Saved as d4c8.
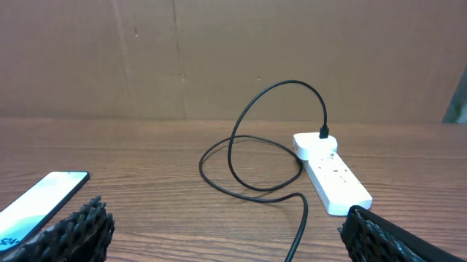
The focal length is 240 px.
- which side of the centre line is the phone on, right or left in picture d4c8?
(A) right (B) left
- B
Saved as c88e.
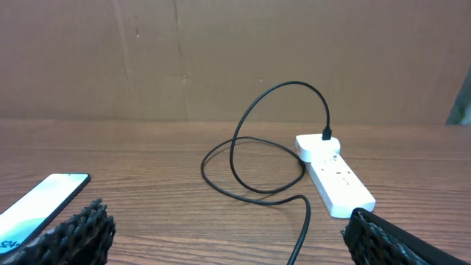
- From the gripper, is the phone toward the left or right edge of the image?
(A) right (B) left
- B
